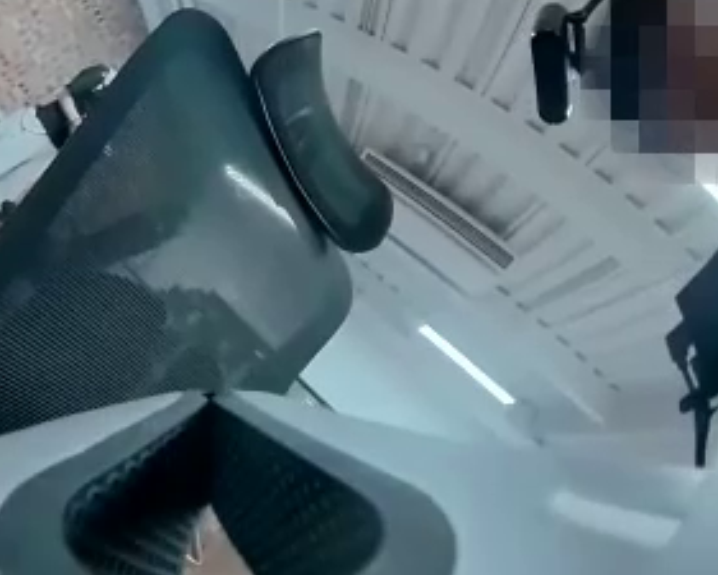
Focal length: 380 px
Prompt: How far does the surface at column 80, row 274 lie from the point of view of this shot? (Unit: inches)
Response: From the lens, the surface at column 80, row 274 is about 10.4 inches away.

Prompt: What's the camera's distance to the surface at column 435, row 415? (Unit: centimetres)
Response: The estimated depth of the surface at column 435, row 415 from the camera is 457.3 centimetres.

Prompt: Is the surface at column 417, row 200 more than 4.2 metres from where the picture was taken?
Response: No.

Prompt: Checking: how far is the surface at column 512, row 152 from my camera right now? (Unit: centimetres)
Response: The surface at column 512, row 152 is at a depth of 240.8 centimetres.

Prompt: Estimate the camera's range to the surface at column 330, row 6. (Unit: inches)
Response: The distance from the camera to the surface at column 330, row 6 is 89.8 inches.

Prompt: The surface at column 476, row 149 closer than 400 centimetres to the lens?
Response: Yes.

